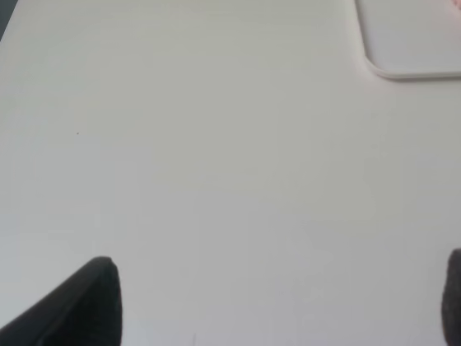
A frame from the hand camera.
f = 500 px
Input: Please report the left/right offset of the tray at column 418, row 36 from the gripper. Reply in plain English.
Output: The horizontal offset in the image from the tool tip to the tray at column 418, row 36 is 15.9 cm to the right.
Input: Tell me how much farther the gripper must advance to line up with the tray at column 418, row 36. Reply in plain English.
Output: The axial distance from the jaws to the tray at column 418, row 36 is 41.8 cm.
